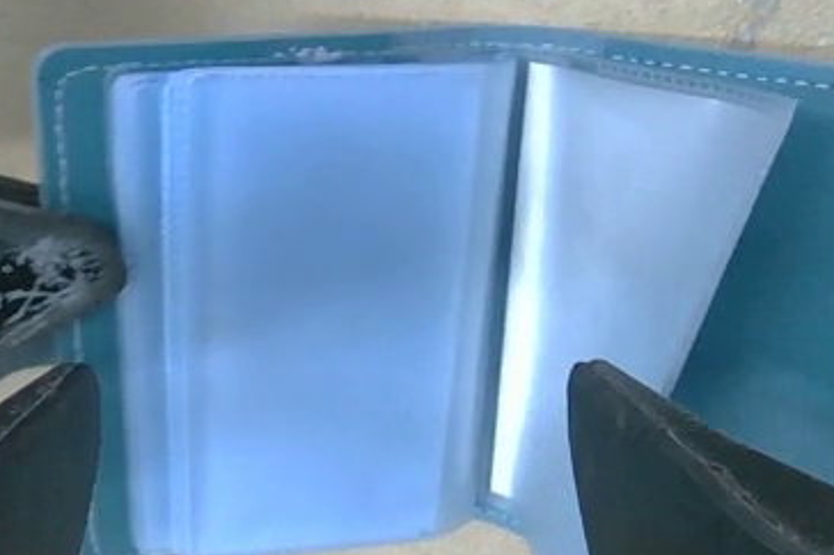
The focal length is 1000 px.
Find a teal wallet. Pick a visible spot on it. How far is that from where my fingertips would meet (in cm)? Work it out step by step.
Where the fingertips would meet: at (331, 382), depth ≈ 15.0 cm
Teal wallet: at (427, 212), depth ≈ 17.3 cm
Forward = object depth - fingertip depth = 17.3 - 15.0 = 2.3 cm
Right of the fingertips ≈ 1.6 cm
Down from the fingertips ≈ -2.7 cm
Total distance = sqrt(forward^2 + right^2 + down^2) = sqrt(2.3^2 + 1.6^2 + (-2.7)^2) = 3.9 cm
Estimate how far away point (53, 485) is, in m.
0.126
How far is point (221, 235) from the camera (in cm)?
16.6
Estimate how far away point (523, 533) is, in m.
0.209
